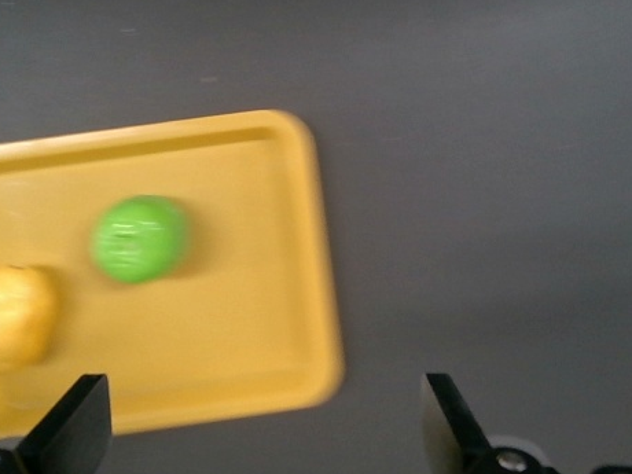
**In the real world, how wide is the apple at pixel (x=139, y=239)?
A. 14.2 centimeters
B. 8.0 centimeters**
B. 8.0 centimeters

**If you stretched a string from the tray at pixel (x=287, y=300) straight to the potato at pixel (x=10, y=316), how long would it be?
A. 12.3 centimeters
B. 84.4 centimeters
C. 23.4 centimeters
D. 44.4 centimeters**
C. 23.4 centimeters

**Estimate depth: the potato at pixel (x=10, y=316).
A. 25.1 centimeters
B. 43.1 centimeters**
B. 43.1 centimeters

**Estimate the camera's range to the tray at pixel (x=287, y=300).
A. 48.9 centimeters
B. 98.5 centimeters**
A. 48.9 centimeters

